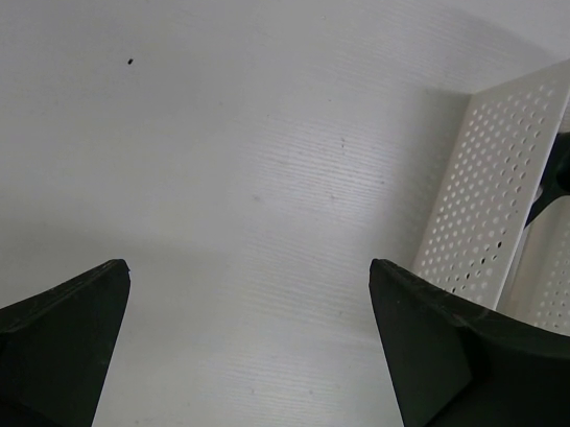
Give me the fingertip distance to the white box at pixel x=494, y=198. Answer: Around 20.5 cm, I'd say.
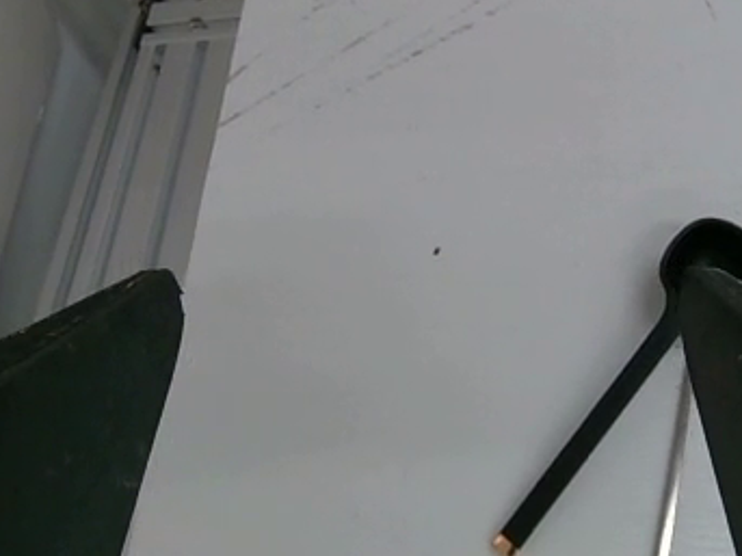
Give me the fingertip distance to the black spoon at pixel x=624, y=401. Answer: Around 23.9 cm, I'd say.
